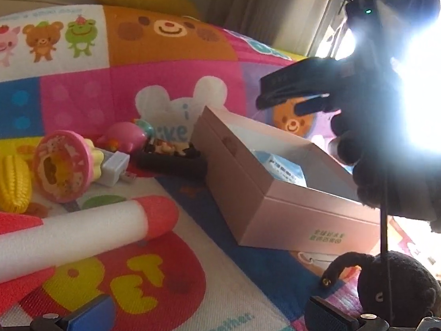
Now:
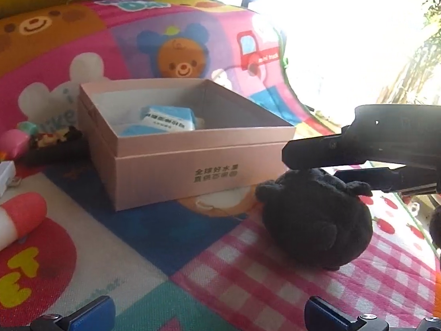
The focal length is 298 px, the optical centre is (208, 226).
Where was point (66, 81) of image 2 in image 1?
[188, 96]
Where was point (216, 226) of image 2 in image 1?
[322, 285]
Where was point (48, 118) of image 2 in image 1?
[161, 126]
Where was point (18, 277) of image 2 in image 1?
[140, 281]
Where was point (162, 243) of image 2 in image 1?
[282, 289]
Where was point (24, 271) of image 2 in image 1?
[148, 277]
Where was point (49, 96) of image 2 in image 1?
[168, 105]
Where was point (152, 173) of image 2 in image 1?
[284, 220]
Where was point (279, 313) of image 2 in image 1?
out of view
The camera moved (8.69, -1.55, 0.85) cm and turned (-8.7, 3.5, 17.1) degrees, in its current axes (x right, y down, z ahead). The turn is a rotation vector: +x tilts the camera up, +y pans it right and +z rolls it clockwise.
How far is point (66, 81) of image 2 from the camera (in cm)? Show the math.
Match in image 1: (188, 96)
Lens distortion: too large to triangulate
Depth ≈ 34.4 cm
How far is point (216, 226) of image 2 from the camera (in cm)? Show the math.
Match in image 1: (322, 285)
Lens distortion: too large to triangulate
Depth ≈ 25.4 cm
